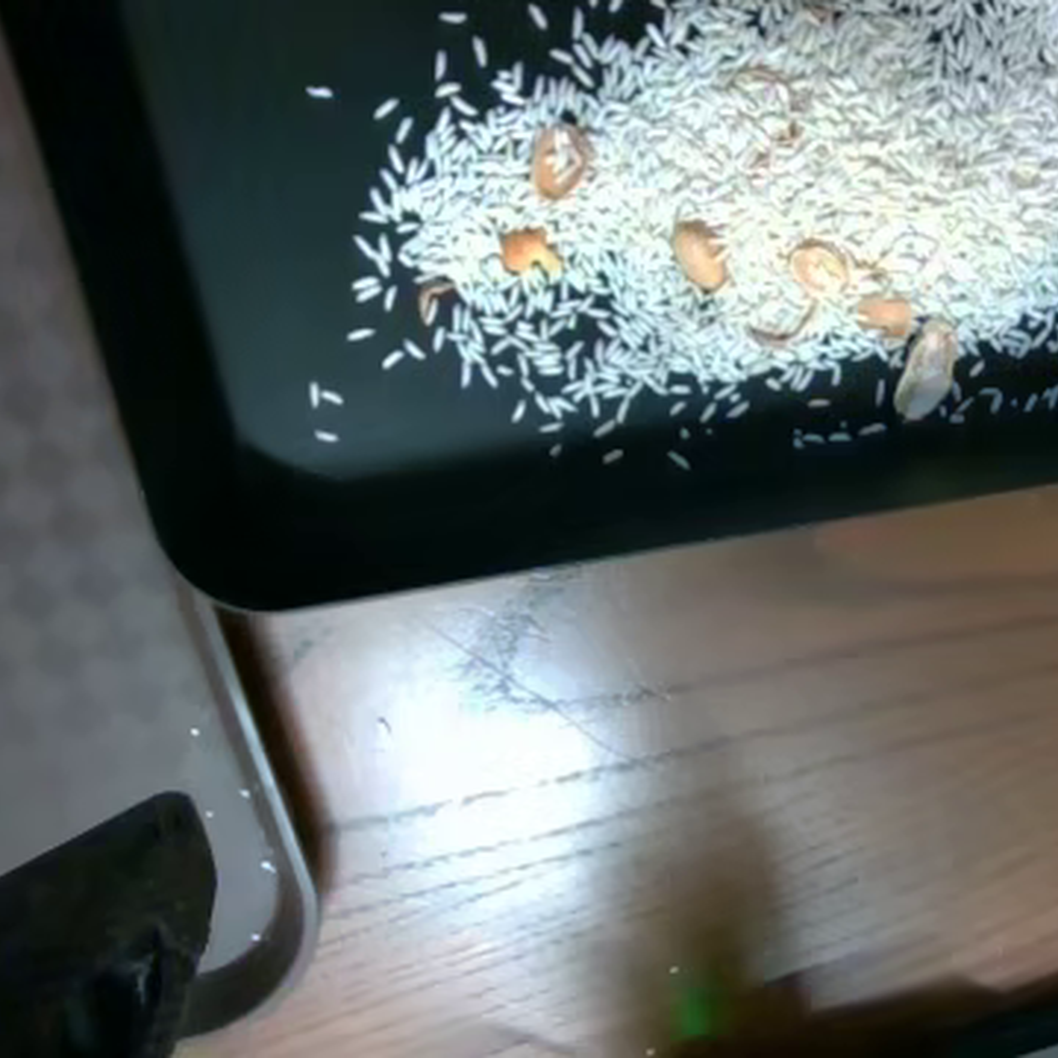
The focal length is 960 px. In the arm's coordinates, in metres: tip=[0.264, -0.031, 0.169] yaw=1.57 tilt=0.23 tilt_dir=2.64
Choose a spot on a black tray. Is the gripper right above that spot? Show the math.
Black tray: at (216, 166)
Spot straight below the gripper: (594, 506)
Error right in the image ≈ -0.094 m
Error up in the image ≈ 0.089 m
Image right, in the arm's axes = (cos(yaw), sin(yaw)) = (cos(1.57), sin(1.57)) = (0.001, 1.000)
Image up, in the arm's axes = (-sin(yaw), cos(yaw)) = (-1.000, 0.001)
Move = error right × image right + error up × image up = -0.094 × (0.001, 1.000) + 0.089 × (-1.000, 0.001) = (-0.089, -0.094) m
Target = tip + move = (0.264, -0.031) + (-0.089, -0.094) = (0.175, -0.125) m
Distance to move = √((-0.089)² + (-0.094)²) = 0.129 m
Lined up (within 0.02 m)? 0.129 ≥ 0.02, so no
